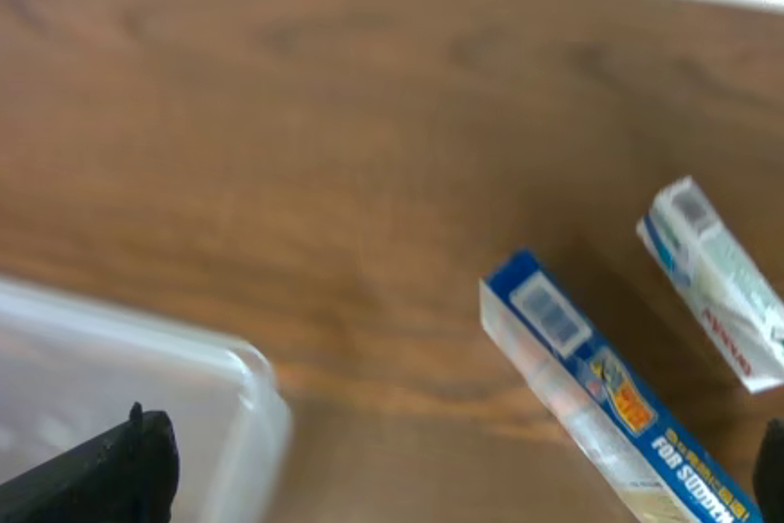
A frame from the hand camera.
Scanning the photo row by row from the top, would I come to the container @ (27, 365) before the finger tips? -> yes
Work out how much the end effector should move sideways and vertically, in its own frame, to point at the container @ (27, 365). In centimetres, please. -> 24.9 centimeters left; 12.5 centimeters down
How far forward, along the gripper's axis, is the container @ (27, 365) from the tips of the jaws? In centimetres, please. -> about 19.7 centimeters
